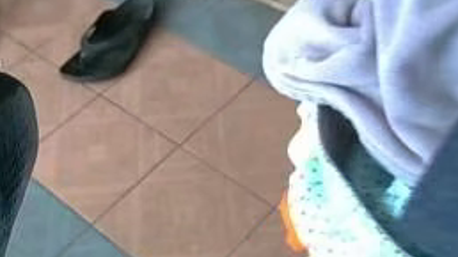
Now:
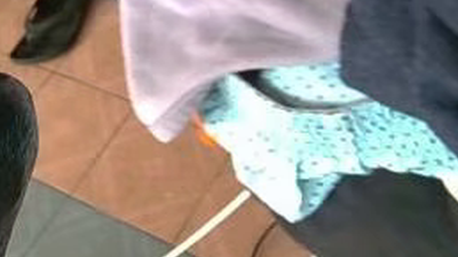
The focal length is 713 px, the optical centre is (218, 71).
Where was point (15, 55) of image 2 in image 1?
[64, 70]
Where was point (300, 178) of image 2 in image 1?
out of view
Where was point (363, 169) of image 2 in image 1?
out of view
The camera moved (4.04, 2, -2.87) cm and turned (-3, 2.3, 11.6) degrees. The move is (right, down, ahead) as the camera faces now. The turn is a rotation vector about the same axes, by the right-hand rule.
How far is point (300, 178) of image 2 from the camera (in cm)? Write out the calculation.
Match in image 1: out of view, so can't triangulate
Estimated depth: about 30.5 cm
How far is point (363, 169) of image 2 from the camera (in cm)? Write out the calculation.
Match in image 1: out of view, so can't triangulate
Estimated depth: about 28.7 cm
